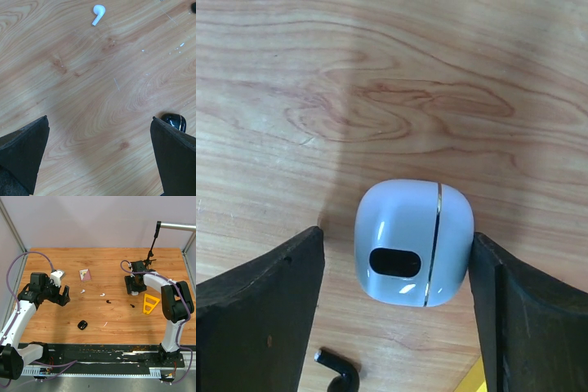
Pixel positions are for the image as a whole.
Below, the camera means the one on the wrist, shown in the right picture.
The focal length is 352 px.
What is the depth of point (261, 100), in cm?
12.7
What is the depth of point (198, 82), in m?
0.125
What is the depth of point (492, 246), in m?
0.121
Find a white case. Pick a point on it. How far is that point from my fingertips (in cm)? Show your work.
Where the fingertips would meet: pixel (394, 236), depth: about 14.9 cm
White case: pixel (413, 242), depth: about 12.7 cm
Ahead = object depth - fingertip depth = 12.7 - 14.9 = -2.2 cm
Right of the fingertips: about 0.8 cm
Down from the fingertips: about 0.0 cm
Total distance = sqrt(ahead^2 + right^2 + down^2) = sqrt((-2.2)^2 + 0.8^2 + 0.0^2) = 2.3 cm
